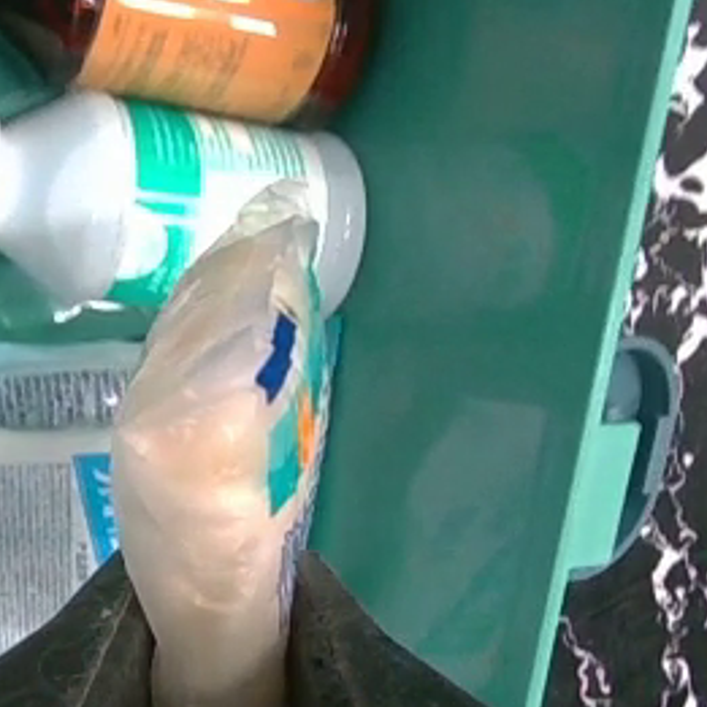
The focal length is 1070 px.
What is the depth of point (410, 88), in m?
0.222
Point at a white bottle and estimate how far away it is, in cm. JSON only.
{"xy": [101, 190], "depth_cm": 21.3}
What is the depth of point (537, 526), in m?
0.188
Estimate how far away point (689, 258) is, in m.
0.334
